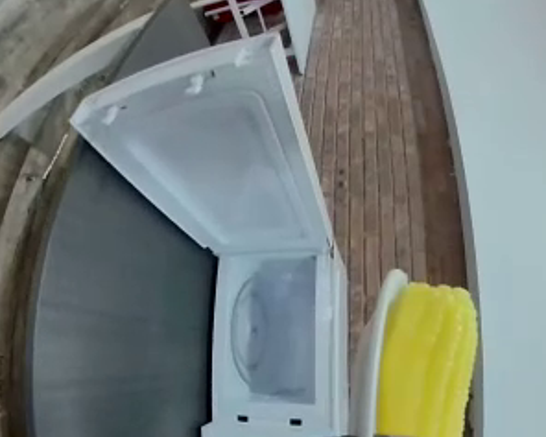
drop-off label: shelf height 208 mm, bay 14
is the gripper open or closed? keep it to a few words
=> can't tell from this view
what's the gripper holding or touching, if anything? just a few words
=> can't tell, no gripper fingers clearly in view
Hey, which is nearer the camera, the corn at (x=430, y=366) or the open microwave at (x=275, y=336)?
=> The corn.
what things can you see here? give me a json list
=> ["white appliance with its door open", "yellow ridged object like corn", "white dish-like object", "wood plank floor", "dark grey surface"]
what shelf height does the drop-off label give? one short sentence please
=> the label gives a shelf height of 208 mm.
